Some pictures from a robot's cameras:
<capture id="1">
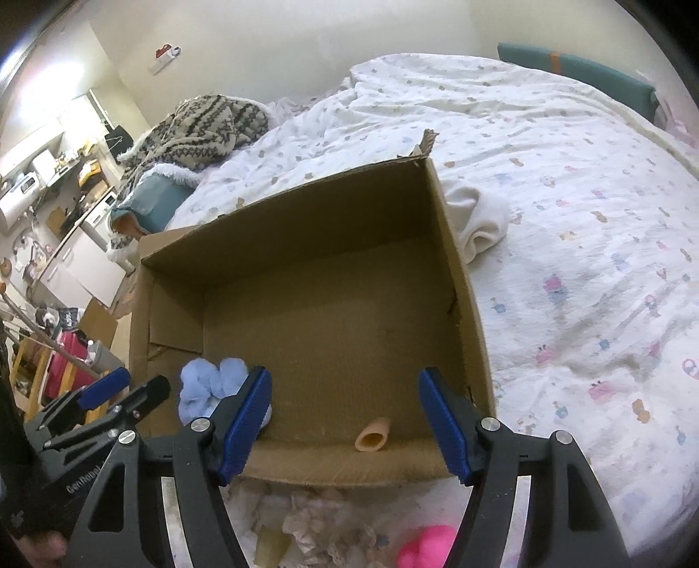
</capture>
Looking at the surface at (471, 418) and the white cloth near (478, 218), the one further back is the white cloth near (478, 218).
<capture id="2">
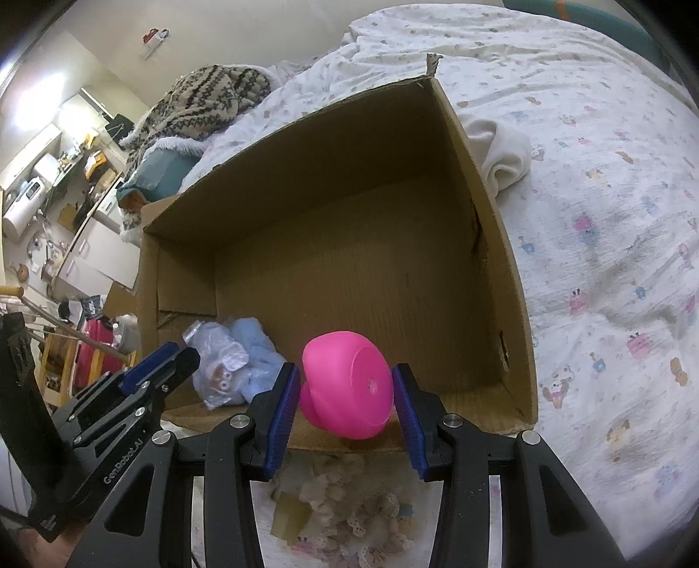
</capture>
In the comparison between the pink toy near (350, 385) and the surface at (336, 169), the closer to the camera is the pink toy near (350, 385).
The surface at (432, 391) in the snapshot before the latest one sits 9.6 cm from the camera.
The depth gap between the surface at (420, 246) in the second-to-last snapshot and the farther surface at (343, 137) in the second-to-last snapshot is 42.6 cm.
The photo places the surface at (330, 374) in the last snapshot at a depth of 9.6 cm.
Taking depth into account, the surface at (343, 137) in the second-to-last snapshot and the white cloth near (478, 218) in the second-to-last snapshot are 60.5 cm apart.
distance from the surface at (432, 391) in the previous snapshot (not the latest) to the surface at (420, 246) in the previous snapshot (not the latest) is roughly 17.2 cm
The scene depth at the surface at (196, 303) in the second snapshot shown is 26.4 cm.
